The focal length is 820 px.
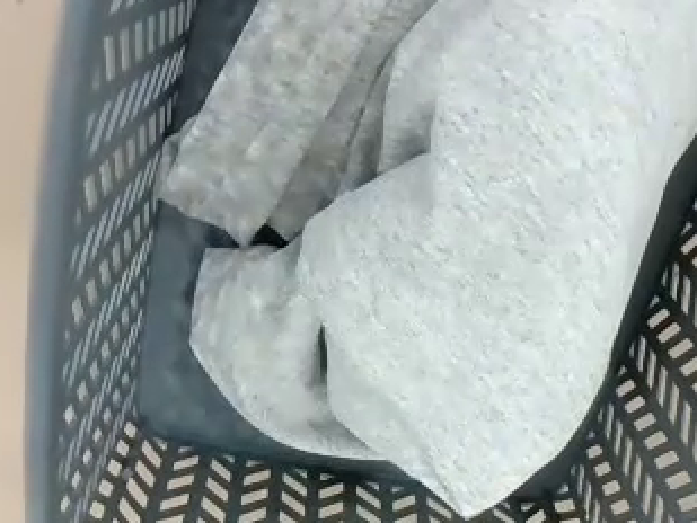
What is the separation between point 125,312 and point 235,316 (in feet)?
0.15

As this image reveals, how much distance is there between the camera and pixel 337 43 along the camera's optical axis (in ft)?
0.80

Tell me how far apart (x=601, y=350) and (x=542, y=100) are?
77 millimetres

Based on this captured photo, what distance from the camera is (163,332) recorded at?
0.34 m

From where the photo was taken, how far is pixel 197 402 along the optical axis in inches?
13.70

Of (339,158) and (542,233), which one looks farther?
(339,158)

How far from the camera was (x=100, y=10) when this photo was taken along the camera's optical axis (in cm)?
16.8

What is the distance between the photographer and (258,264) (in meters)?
0.27

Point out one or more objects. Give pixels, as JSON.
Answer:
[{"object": "basket", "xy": [91, 264]}]

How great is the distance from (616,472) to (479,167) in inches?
7.11

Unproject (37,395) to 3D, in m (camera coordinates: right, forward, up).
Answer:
(-0.082, 0.203, -0.033)

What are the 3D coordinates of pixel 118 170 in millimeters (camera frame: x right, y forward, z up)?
(-65, 226, 27)

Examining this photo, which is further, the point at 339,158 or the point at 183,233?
the point at 183,233

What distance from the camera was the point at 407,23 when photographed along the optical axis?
0.816ft

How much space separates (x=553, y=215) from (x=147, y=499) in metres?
0.20

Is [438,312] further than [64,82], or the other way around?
[438,312]

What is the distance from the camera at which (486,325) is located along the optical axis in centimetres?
21.5

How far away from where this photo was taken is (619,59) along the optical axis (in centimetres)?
19.3
